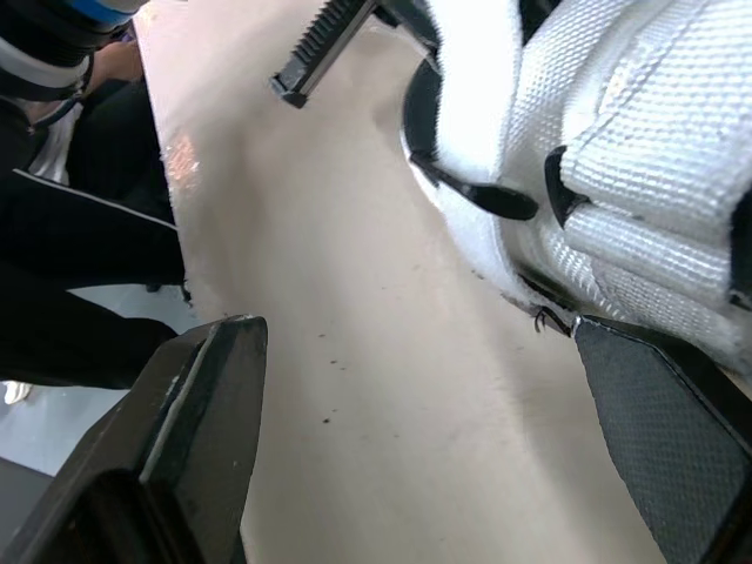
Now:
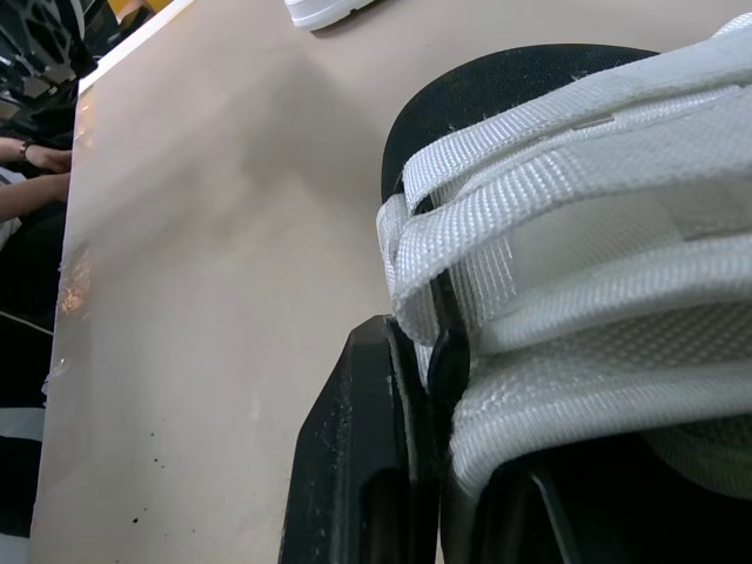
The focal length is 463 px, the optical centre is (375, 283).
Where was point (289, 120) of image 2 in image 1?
out of view
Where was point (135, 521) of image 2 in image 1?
[326, 421]
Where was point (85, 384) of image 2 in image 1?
[228, 281]
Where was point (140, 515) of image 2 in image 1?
[330, 416]
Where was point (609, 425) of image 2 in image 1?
out of view
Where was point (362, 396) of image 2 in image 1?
on the gripper
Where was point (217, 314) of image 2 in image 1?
[367, 201]
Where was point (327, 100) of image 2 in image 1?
out of view
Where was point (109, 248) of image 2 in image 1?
[212, 130]
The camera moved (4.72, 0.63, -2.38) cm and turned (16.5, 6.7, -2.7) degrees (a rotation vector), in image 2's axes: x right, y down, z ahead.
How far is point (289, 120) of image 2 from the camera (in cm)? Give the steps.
Same point in image 1: out of view, so can't triangulate
Depth ~ 29.1 cm
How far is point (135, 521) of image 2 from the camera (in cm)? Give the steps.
Same point in image 1: (326, 421)
Lens distortion: small
Without the rotation = (326, 421) rotated by (-16.5, -6.7, 2.7) degrees = (247, 586)
Disparity in x = 247 - 135 = 112 px
Pixels from centre = 247 - 375 = -128 px
Depth = (focal length * move right - pixels from centre * move ahead) / disparity = (463 * 4.72 - (-128) * (-2.38)) / 112 = (2185.36 - 304.64) / 112 = 1880.72 / 112 = 16.8 cm
